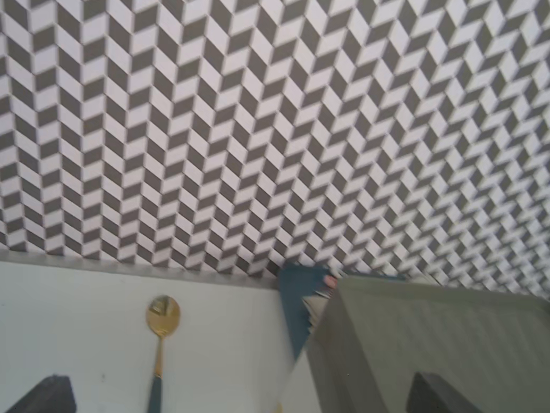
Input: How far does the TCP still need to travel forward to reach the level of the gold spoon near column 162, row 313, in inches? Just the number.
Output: 10.7
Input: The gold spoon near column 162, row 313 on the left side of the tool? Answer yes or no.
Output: Yes.
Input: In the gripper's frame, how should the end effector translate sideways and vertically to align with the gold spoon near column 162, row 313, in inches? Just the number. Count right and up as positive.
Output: [-3.1, -10.2]
